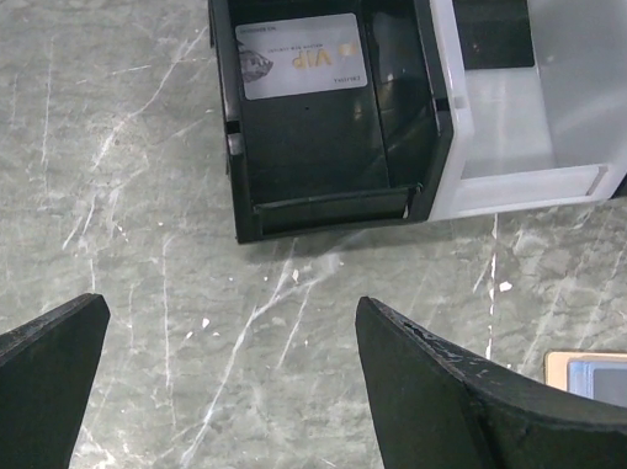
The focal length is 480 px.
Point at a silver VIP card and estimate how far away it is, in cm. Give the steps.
Pixel: (301, 56)
Edge pixels: (297, 18), (306, 93)
Size in pixels = √((306 - 297)² + (93 - 18)²) = 76 px
True size ≈ 5.4 cm
Distance from the camera = focal length × true size / size in pixels = 480 × 5.4 / 76 = 34.1 cm
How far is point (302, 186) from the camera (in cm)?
32.5
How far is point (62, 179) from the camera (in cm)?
32.1
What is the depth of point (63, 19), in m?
0.331
